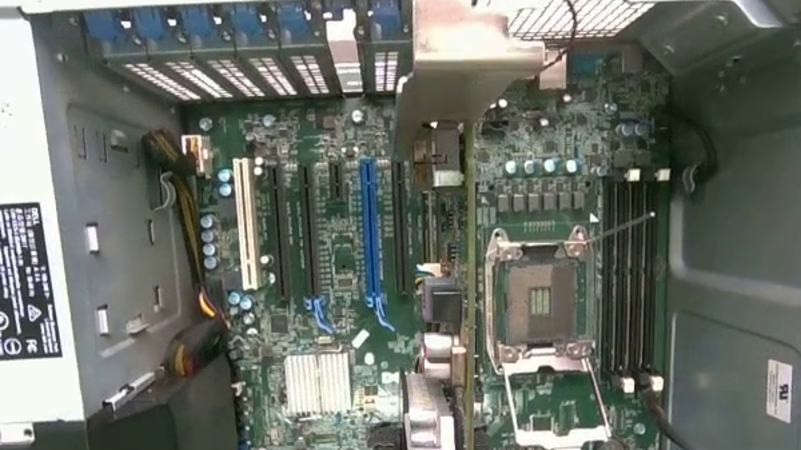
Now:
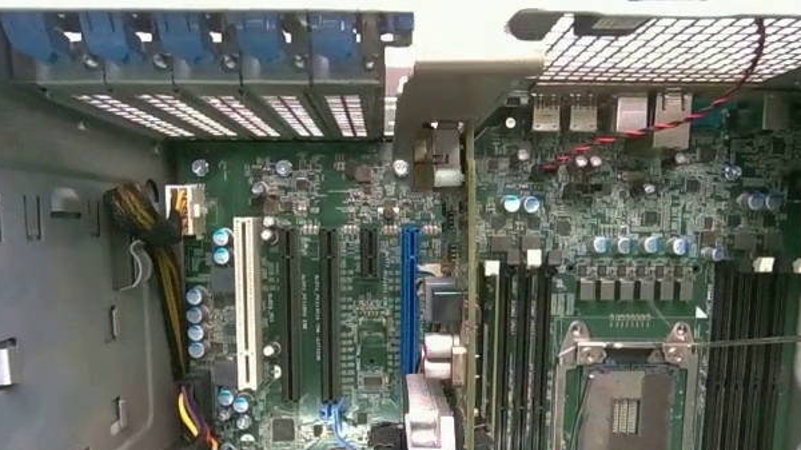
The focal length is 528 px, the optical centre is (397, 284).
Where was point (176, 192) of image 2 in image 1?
[190, 141]
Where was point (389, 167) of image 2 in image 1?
[348, 117]
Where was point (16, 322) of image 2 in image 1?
[97, 214]
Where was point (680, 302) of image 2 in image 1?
[576, 210]
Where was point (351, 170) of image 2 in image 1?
[320, 120]
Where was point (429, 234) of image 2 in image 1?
[381, 166]
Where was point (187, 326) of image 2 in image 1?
[202, 244]
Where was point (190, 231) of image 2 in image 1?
[201, 169]
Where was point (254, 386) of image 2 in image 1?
[255, 287]
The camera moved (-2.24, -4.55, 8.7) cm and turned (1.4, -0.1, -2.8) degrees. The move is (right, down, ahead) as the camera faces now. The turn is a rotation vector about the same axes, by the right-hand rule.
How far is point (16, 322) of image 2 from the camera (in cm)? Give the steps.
Match in image 1: (97, 214)
Lens distortion: small
Corrected for the turn = (97, 214) rotated by (-1.4, 0.1, 2.8) degrees = (103, 213)
Shift in y = 213 - 322 = -109 px
Pixels from centre = 213 - 284 = -71 px
Depth = (focal length × move down - pixels from centre × move ahead) / shift = (528 × (-4.55) - (-71) × 8.7) / (-109) = (-2402.4 - (-617.7)) / (-109) = -1784.7 / (-109) = 16.4 cm
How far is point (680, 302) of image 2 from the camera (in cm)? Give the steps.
Match in image 1: (576, 210)
Lens distortion: small
Corrected for the turn = (576, 210) rotated by (-1.4, 0.1, 2.8) degrees = (580, 232)
Shift in x = 580 - 680 = -100 px
Pixels from centre = 580 - 397 = 183 px
Depth = (focal length × move right - pixels from centre × move ahead) / shift = (528 × (-2.24) - 183 × 8.7) / (-100) = (-1182.72 - 1592.1) / (-100) = -2774.82 / (-100) = 27.7 cm
